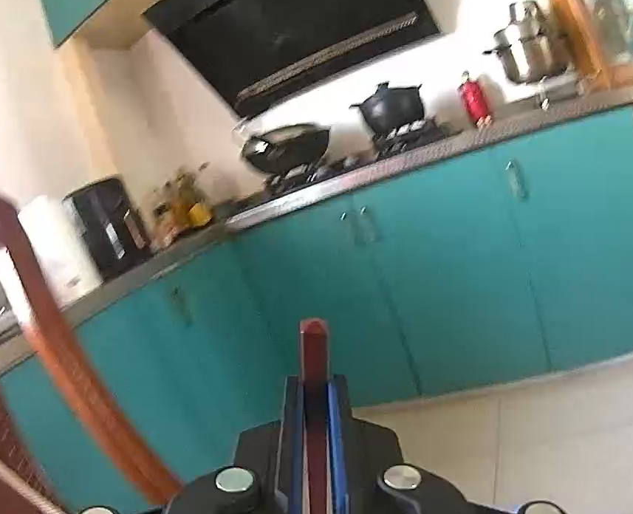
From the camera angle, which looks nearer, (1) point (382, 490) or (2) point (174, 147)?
(1) point (382, 490)

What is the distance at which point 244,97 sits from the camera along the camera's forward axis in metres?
1.719

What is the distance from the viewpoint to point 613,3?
2.822ft

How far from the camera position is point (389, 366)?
140.5cm

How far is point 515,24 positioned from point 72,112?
1671 mm

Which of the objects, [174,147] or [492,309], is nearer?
[492,309]

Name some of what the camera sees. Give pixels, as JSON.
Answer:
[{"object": "dark red chopstick", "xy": [317, 505]}]

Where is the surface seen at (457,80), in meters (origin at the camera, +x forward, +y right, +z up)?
(1.509, 0.510, 0.644)

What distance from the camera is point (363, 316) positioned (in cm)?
137.6

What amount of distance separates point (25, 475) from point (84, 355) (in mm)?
136

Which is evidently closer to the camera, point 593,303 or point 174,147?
point 593,303

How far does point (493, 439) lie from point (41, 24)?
89.47 inches

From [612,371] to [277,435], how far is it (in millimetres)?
1405

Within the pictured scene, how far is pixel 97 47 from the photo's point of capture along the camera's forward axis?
174.6 centimetres

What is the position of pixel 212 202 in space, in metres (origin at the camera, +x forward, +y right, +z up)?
(1.987, -0.465, 0.244)

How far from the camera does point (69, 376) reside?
0.377 m

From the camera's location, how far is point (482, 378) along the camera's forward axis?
4.299ft

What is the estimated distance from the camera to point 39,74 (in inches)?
57.06
